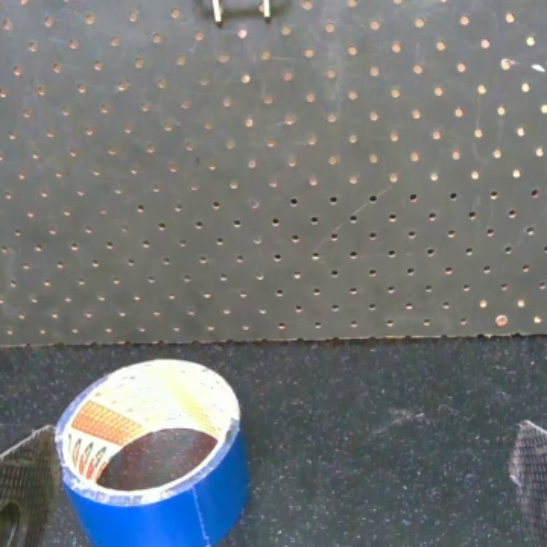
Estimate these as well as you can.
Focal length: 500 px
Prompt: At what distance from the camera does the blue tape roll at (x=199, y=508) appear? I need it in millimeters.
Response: 223 millimeters from the camera.

